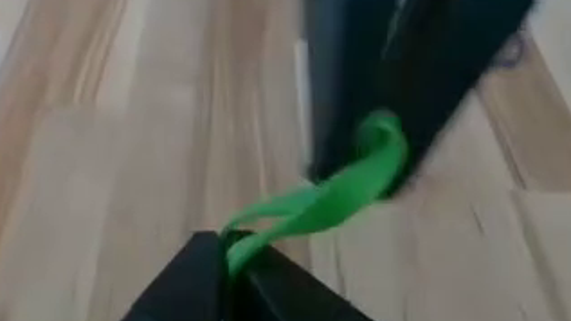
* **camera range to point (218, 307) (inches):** 2.9
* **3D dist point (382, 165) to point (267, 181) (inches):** 7.1
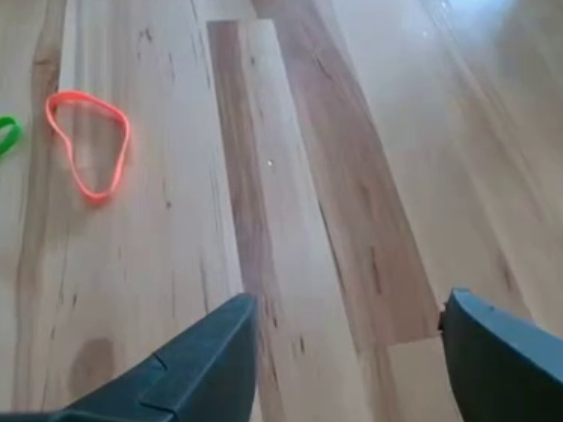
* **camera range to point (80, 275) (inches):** 8.8
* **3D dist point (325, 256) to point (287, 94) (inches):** 4.3
